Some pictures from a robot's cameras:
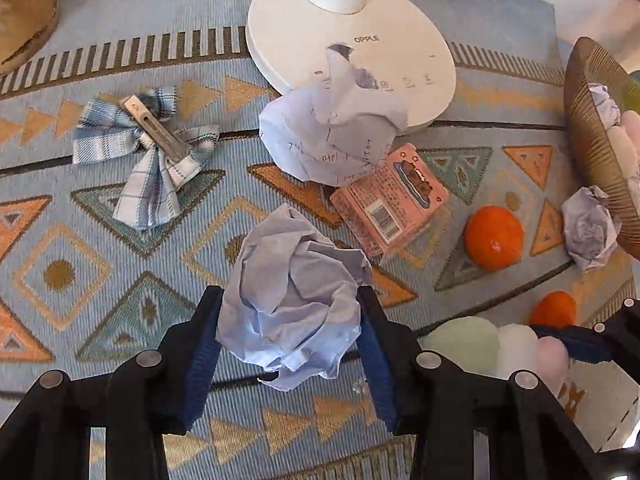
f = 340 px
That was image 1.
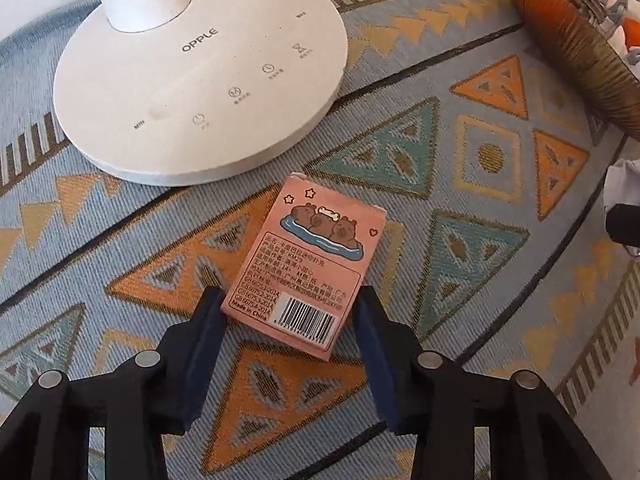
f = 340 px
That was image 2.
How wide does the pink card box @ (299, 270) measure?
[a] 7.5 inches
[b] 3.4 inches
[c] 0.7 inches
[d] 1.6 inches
[d]
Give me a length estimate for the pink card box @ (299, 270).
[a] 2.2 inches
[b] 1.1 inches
[a]
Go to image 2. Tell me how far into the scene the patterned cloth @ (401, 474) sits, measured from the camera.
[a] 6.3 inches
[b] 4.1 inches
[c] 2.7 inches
[b]
